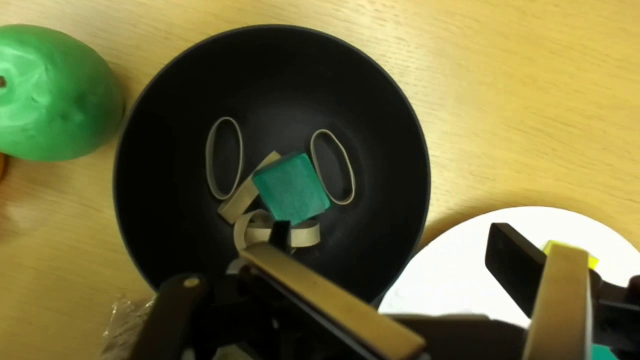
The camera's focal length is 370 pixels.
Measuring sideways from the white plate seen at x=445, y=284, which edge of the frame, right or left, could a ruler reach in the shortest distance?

right

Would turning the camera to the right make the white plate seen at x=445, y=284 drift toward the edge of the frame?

no

